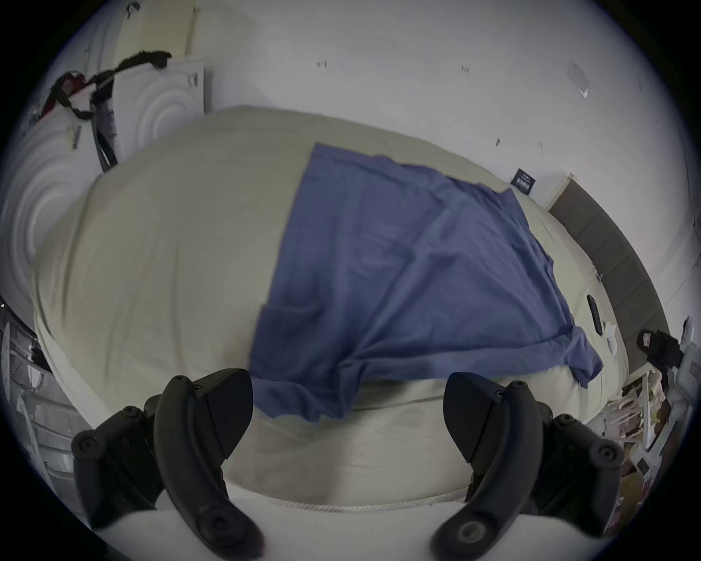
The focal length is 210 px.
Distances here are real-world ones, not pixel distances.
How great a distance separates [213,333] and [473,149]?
4.229 ft

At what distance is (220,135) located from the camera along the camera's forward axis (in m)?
0.389

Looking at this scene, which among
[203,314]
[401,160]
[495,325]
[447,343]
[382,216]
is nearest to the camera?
[203,314]

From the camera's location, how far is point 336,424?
0.425ft

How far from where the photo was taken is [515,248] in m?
0.353

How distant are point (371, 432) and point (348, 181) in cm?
34.9

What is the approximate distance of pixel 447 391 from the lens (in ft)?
0.301

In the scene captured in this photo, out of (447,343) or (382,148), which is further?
(382,148)

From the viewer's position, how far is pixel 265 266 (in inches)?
7.74

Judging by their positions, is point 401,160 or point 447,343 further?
point 401,160

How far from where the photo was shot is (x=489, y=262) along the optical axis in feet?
0.967

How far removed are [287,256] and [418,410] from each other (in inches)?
7.59

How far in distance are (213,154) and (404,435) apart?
543 mm

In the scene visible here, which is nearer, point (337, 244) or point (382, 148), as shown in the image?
point (337, 244)

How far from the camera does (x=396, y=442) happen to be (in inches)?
5.03

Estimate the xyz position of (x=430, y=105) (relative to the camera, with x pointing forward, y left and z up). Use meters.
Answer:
(0.713, -0.385, 0.848)

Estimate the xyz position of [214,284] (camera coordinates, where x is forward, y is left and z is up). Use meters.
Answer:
(0.171, 0.131, -0.003)

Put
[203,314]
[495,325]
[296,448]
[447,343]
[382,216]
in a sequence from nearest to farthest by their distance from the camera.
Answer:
1. [296,448]
2. [203,314]
3. [447,343]
4. [495,325]
5. [382,216]

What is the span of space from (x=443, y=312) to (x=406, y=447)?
14.3cm

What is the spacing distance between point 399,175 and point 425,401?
41.3cm

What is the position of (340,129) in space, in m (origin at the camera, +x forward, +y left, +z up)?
(0.560, 0.033, 0.497)

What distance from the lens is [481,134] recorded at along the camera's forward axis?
767 mm

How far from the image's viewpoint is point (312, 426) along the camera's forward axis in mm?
125
